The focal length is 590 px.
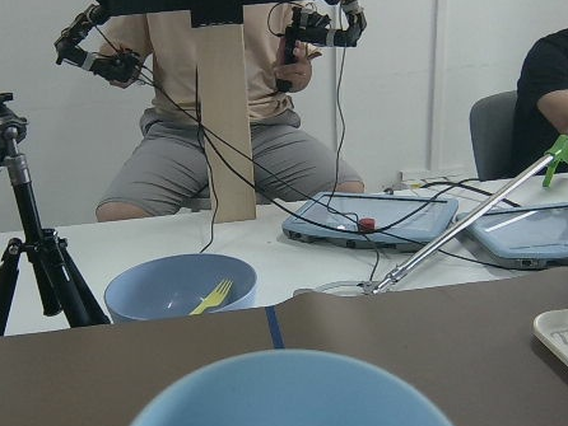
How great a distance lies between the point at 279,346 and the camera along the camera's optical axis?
58.2cm

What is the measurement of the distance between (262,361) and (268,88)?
4.934ft

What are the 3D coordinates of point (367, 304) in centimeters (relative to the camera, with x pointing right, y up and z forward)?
(9.1, -10.1, 65.5)

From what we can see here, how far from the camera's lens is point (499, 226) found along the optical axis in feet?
3.479

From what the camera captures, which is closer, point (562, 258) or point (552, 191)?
point (562, 258)

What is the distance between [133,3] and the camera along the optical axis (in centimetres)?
109.0

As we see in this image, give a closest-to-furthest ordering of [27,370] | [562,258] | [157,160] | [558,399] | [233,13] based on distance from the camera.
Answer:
[558,399]
[27,370]
[562,258]
[233,13]
[157,160]

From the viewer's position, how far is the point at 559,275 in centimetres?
69.1

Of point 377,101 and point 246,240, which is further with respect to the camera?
point 377,101

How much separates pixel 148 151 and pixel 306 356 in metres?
1.349

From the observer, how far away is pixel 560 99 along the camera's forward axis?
1.427 metres

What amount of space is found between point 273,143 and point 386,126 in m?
1.165

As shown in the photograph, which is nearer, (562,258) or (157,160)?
(562,258)

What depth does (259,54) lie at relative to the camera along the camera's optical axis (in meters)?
1.628

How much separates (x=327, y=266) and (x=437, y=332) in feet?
1.349

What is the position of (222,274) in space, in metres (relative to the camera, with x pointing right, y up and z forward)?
(-0.086, -0.085, 0.817)

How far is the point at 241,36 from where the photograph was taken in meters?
1.141

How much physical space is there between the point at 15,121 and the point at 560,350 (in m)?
0.591

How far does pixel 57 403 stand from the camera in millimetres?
511

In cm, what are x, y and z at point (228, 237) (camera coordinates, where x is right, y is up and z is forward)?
(-10.8, -4.7, 115.0)

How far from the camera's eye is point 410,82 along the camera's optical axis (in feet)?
8.379

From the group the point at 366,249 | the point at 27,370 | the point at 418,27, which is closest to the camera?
the point at 27,370

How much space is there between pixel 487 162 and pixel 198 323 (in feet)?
4.152
